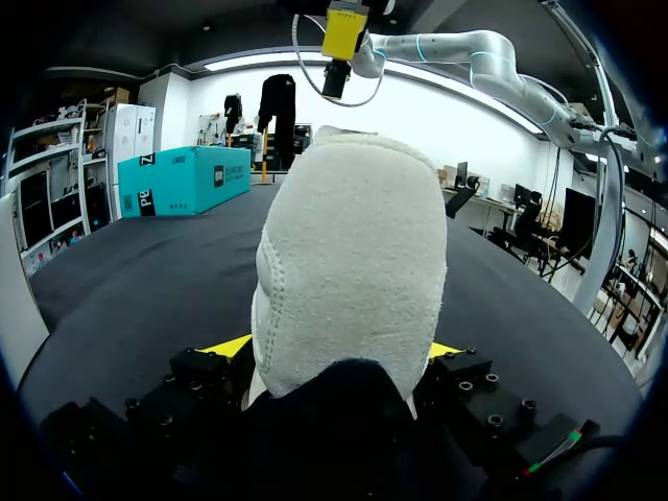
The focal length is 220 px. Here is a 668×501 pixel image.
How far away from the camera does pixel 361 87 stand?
2.56m

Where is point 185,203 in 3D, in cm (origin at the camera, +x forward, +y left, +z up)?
(40.0, 32.4, 11.7)

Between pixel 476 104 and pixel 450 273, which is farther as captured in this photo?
pixel 476 104

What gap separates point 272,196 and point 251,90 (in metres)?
3.22

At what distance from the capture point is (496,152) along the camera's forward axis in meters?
2.87

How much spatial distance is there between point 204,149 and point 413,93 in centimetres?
351.9

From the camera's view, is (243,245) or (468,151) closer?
(243,245)

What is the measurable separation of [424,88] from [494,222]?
9.094ft

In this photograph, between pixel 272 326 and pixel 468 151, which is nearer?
pixel 272 326

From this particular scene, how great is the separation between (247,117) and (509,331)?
366.5cm

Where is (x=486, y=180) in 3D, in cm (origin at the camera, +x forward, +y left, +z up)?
(302.2, -273.5, 134.2)

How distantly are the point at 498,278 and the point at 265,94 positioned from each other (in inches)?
92.66

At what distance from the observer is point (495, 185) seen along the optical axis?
10.237 feet

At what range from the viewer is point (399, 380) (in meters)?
0.06

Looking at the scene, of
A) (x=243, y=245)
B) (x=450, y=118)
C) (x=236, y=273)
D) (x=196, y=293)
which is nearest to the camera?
(x=196, y=293)

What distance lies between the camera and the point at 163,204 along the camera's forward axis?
39.2cm

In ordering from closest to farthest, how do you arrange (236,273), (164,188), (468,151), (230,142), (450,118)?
(236,273)
(164,188)
(230,142)
(450,118)
(468,151)

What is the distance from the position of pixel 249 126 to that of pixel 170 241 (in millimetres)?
3240

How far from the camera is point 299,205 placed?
61mm

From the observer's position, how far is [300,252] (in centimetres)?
6.1

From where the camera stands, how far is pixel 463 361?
0.07 metres

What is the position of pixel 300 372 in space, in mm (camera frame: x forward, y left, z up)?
(61, 10, -36)

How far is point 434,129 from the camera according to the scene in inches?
109.93
